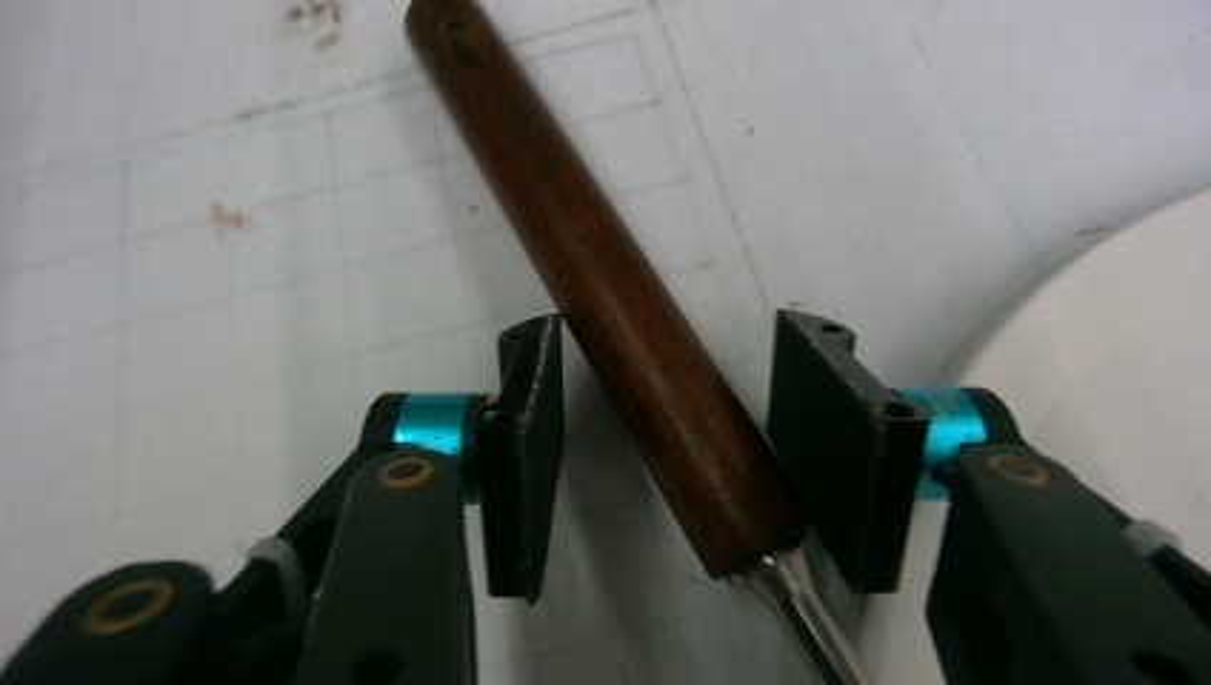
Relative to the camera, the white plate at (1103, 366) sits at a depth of 0.09 m.
